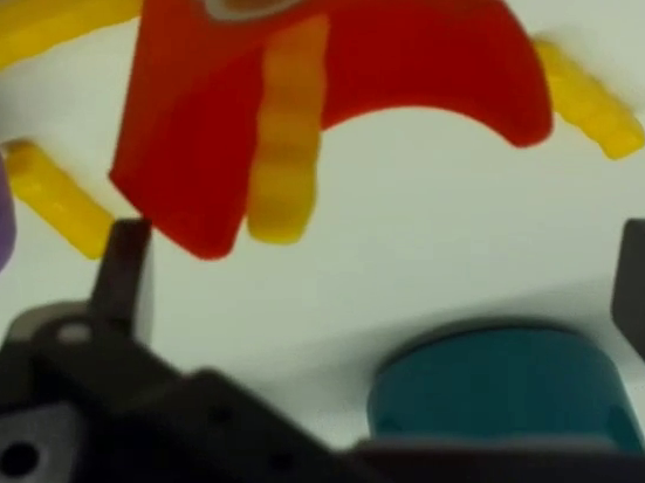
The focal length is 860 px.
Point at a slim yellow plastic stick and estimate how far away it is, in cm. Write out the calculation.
Location: (288, 121)
Edge pixels: (257, 125), (320, 131)
Size in pixels = sqrt((320 - 257)^2 + (131 - 125)^2) = 63 px
Real size ≈ 1.2 cm
Depth = focal length * real size / size in pixels = 860 * 1.2 / 63 = 16.4 cm
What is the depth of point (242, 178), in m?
0.178
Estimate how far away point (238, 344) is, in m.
0.369
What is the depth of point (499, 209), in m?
0.297
